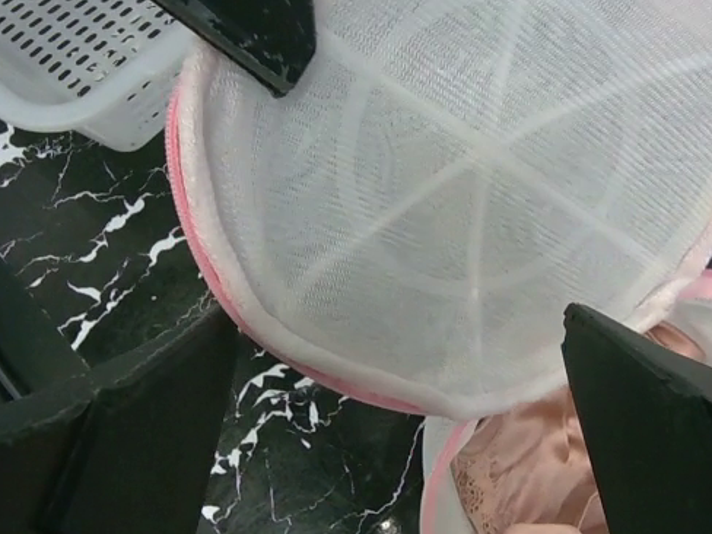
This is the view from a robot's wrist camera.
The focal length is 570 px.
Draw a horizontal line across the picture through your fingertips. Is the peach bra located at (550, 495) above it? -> No.
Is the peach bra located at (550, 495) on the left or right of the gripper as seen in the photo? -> Right.
